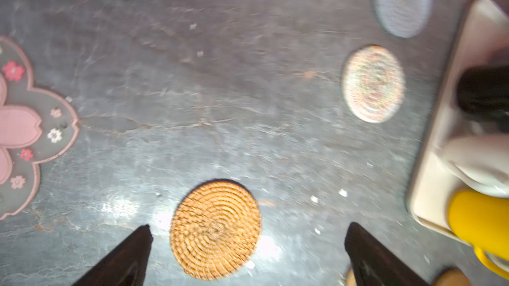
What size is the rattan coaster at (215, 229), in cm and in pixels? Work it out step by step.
Actual size ~ 11.0 cm
Edges: (189, 192), (241, 266)
Apparent size = sqrt((241 - 189)**2 + (266 - 192)**2) = 90 px
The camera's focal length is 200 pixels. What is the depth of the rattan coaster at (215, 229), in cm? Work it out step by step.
Depth = focal length * actual size / apparent size = 200 * 11.0 / 90 = 24.4 cm
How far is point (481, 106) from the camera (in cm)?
30.6
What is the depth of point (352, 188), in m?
0.293
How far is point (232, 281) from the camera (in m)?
0.248
